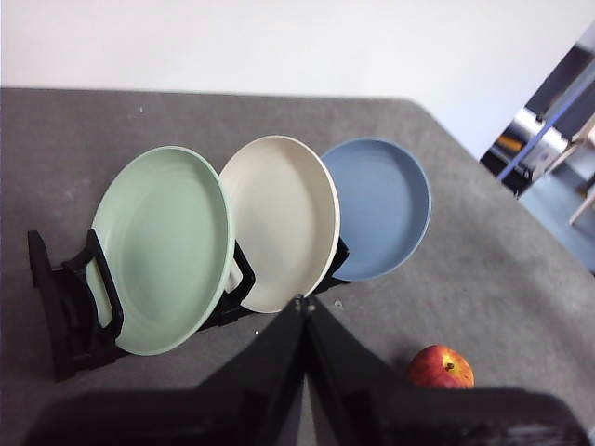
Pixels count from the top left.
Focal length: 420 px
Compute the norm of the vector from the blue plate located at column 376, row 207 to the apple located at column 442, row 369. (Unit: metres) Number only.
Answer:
0.212
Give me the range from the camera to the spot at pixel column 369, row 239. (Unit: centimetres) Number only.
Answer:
55.7
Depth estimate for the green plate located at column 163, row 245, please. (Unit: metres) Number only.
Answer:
0.416
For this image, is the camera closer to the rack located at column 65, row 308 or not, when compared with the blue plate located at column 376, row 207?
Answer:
yes
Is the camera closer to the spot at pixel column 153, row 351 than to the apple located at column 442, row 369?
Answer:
yes
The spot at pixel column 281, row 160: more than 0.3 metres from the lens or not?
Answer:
yes
